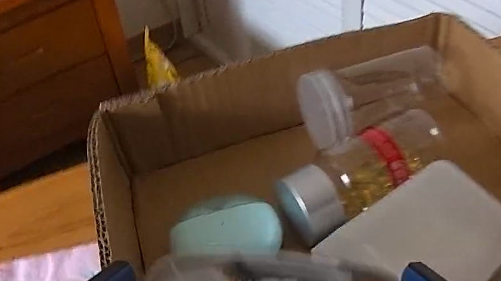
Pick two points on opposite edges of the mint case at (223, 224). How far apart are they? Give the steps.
True span ≈ 5.6 cm
Edge pixels: (174, 224), (281, 224)
Span in pixels = 281 - 174 = 107 px
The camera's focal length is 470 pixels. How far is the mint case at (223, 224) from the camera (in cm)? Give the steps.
Distance = focal length · true span / span in pixels = 470 · 5.6 / 107 = 24.6 cm
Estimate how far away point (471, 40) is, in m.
0.293
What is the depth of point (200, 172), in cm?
30.3
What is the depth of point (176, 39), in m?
1.528
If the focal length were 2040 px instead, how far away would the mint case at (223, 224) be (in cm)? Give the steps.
Distance = focal length · true span / span in pixels = 2040 · 5.6 / 107 = 106.8 cm
